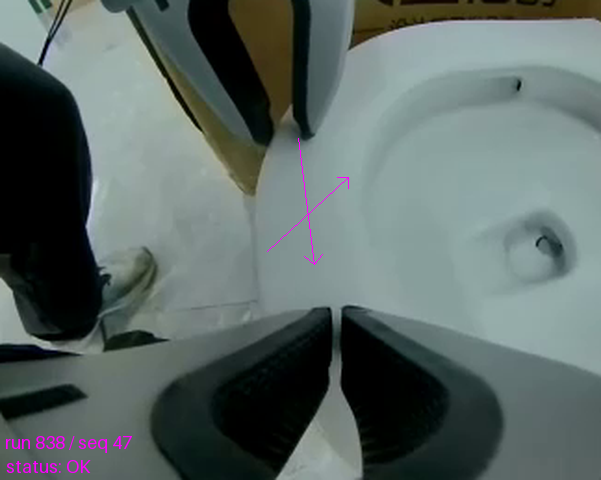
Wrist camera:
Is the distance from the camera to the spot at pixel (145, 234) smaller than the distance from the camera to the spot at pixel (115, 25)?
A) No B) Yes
B
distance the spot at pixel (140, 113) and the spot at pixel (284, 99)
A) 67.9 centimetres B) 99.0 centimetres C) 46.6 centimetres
A
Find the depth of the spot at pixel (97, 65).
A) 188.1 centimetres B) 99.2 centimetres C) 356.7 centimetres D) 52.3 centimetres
B
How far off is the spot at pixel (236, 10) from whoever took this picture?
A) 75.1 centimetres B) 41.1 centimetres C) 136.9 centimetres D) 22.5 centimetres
D
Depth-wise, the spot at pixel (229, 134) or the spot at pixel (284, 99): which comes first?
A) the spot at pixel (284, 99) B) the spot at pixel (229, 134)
A
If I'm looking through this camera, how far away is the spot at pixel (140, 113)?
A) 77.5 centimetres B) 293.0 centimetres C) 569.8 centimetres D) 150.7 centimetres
A
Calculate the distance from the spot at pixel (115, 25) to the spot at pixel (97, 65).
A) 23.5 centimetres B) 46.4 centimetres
B
